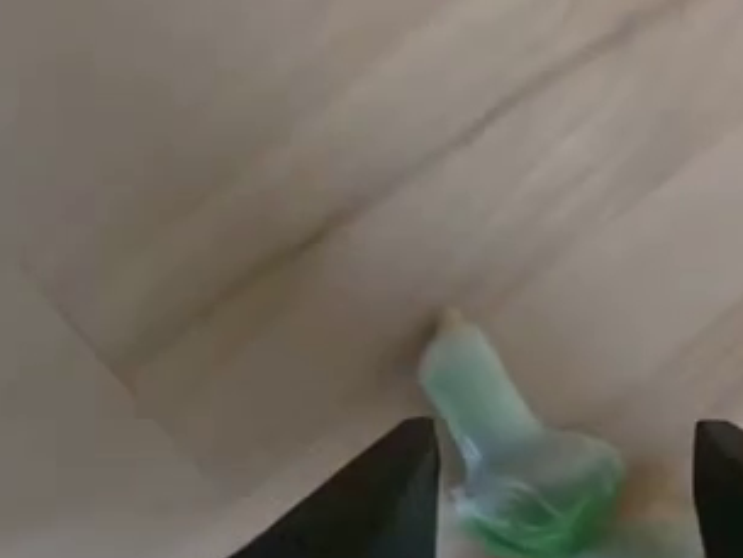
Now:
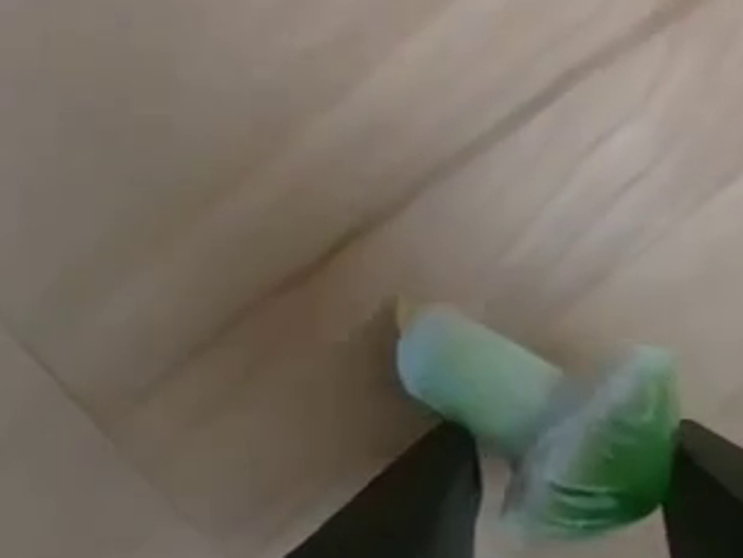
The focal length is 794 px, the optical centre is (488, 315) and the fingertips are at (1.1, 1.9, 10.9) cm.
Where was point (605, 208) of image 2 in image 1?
[557, 202]
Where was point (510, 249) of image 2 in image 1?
[476, 235]
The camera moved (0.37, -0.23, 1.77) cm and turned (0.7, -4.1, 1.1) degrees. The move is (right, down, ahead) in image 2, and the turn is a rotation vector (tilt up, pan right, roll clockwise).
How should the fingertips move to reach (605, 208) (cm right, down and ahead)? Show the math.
In image 1: (557, 202)
Lens distortion: small
Without the rotation = (557, 202) rotated by (-0.7, 4.1, -1.1) degrees = (612, 209)
Shift in x = 612 − 605 = 7 px, too small to triangulate
Depth by eye ≈ 10.7 cm
Right of the camera = (x − centre x) × depth ÷ focal length = (605 − 488) × 10.7 ÷ 794 = 1.6 cm
Down from the camera = (y − centre y) × depth ÷ focal length = (208 − 315) × 10.7 ÷ 794 = -1.4 cm
Offset = (right, down, depth) − fingertips = (1.6, -1.4, 10.7) − (1.1, 1.9, 10.9) = (0.5, -3.3, -0.2) cm
Between the fingers? no
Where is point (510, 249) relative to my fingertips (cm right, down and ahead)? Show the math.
In image 1: (476, 235)
Lens distortion: small
Without the rotation = (476, 235) rotated by (-0.7, 4.1, -1.1) degrees = (531, 244)
Shift in x = 531 − 510 = 21 px
Pixels from centre = 531 − 488 = 43 px
Depth = (focal length × move right − pixels from centre × move ahead) ÷ shift = (794 × 0.37 − 43 × 1.77) ÷ 21 = (293.78 − 76.11) ÷ 21 = 217.67 ÷ 21 = 10.4 cm
Right of the camera = (x − centre x) × depth ÷ focal length = (510 − 488) × 10.4 ÷ 794 = 0.3 cm
Down from the camera = (y − centre y) × depth ÷ focal length = (249 − 315) × 10.4 ÷ 794 = -0.9 cm
Offset = (right, down, depth) − fingertips = (0.3, -0.9, 10.4) − (1.1, 1.9, 10.9) = (-0.8, -2.8, -0.5) cm
Between the fingers? no
